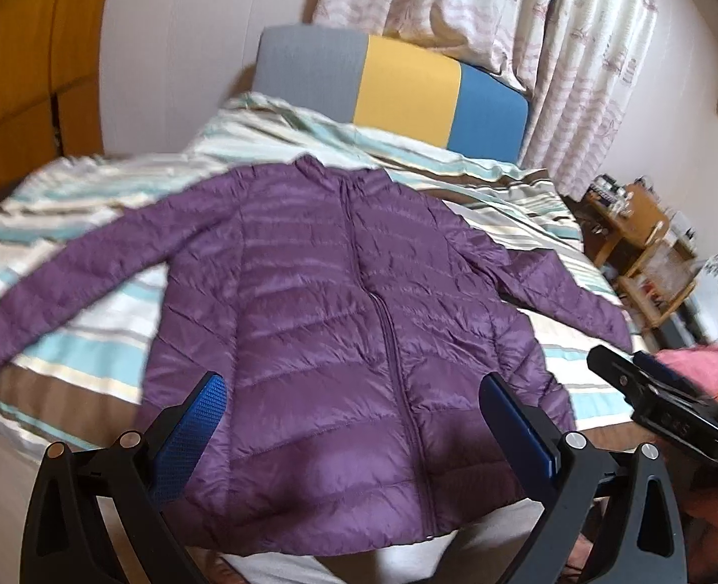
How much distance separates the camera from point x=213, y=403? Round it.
10 cm

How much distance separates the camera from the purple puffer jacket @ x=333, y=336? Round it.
29 cm

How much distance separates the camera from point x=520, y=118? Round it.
111 cm

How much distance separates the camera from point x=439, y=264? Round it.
47 cm

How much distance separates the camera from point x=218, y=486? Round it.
18 cm

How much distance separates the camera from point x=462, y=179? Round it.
109 cm

